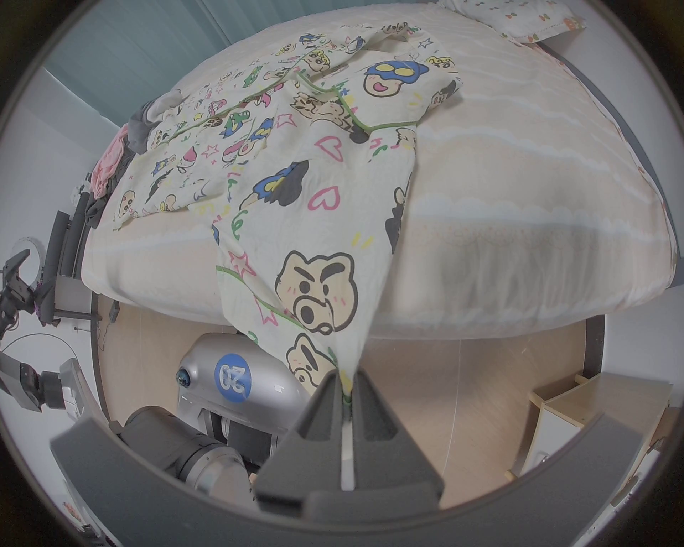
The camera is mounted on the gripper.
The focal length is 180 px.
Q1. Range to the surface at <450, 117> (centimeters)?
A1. 12 cm

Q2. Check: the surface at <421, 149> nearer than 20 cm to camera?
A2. Yes

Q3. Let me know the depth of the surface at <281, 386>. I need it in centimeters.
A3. 28 cm

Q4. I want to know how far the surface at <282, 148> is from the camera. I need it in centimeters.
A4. 13 cm

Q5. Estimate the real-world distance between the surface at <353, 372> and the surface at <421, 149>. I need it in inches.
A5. 6 in

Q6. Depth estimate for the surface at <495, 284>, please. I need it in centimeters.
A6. 10 cm

